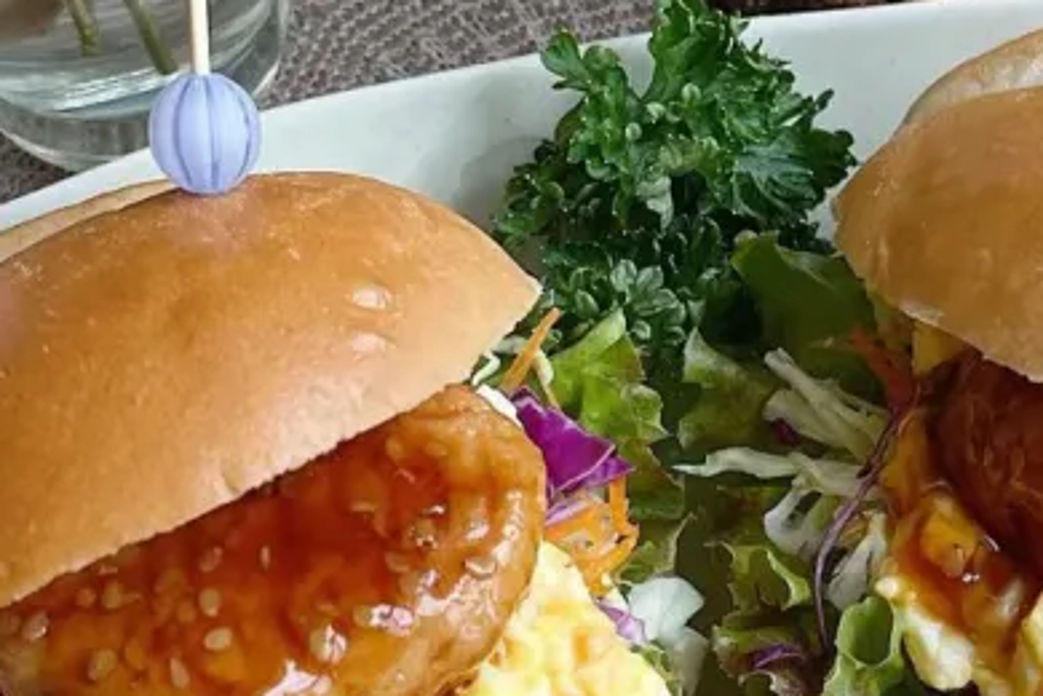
Does the curly kale garnish located at [669, 183] measure wider than 2 centimetres across? Yes or no? Answer: yes
